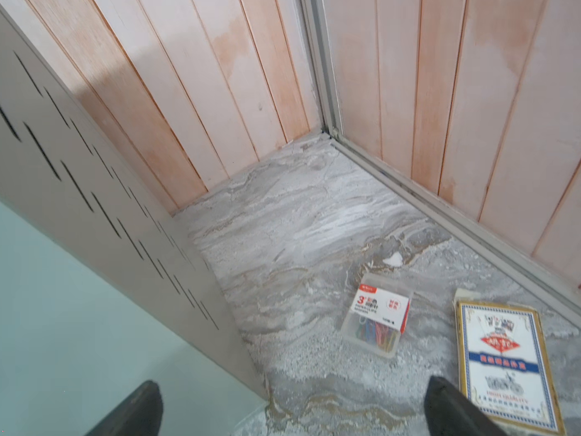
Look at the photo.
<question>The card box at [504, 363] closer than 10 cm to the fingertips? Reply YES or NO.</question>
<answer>NO</answer>
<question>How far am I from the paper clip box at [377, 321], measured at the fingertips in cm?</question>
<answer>18.4 cm</answer>
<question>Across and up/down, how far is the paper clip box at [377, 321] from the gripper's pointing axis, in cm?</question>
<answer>right by 8.5 cm, then down by 9.4 cm</answer>
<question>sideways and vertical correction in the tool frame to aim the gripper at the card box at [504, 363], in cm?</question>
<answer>right by 17.0 cm, then down by 9.3 cm</answer>
